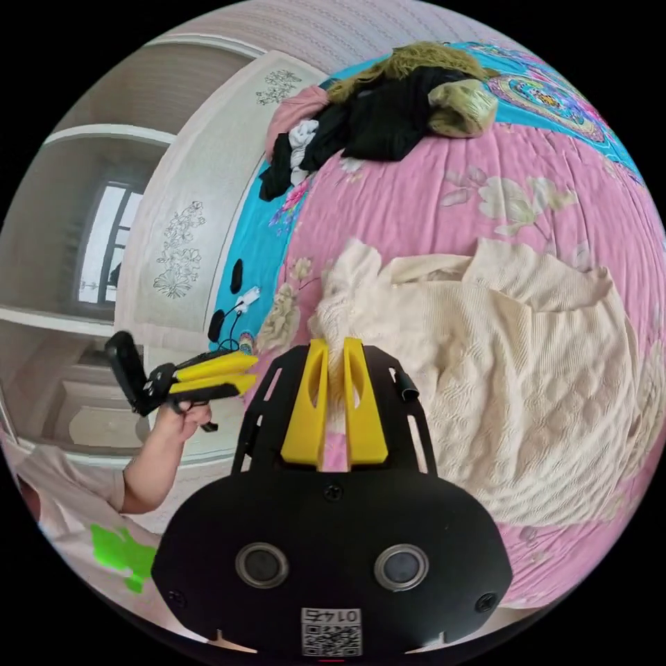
Please report the distance between the lens and pixel x=214, y=336. (Unit: centimeters)
Close to 67.4 cm.
I'd like the distance from the camera to pixel x=241, y=279. (Unit: centimeters)
59.9 cm.
Is pixel x=360, y=227 more in the foreground than pixel x=218, y=295?
Yes
Roughly how far is pixel x=241, y=279 from pixel x=360, y=227 in the actual scene, in centimeters?
That's roughly 47.8 cm.
